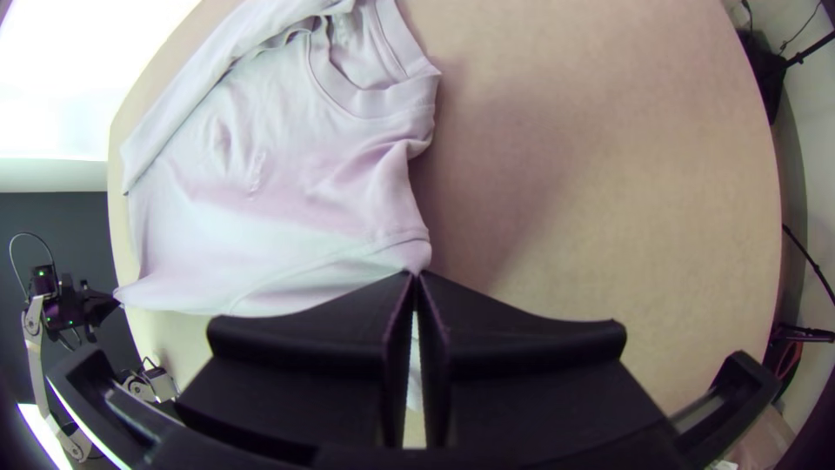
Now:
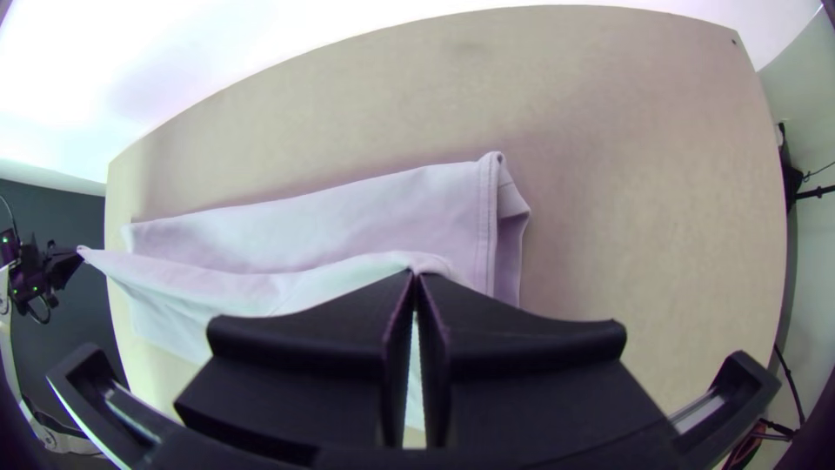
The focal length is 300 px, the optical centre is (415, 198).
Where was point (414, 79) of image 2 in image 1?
out of view
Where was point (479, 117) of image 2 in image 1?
out of view
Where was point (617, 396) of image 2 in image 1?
on the gripper
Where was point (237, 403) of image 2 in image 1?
on the gripper
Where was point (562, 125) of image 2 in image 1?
out of view
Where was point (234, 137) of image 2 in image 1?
[211, 15]
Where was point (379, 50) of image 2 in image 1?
out of view
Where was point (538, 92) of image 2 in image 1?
out of view
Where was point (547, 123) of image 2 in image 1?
out of view
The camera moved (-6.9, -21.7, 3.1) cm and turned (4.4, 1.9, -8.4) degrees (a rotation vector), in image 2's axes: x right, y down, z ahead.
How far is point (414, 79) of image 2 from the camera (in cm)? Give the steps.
Match in image 1: out of view, so can't triangulate
Depth by eye ≈ 21.9 cm
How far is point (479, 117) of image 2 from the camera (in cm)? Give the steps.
Match in image 1: out of view, so can't triangulate
Depth by eye ≈ 20.1 cm
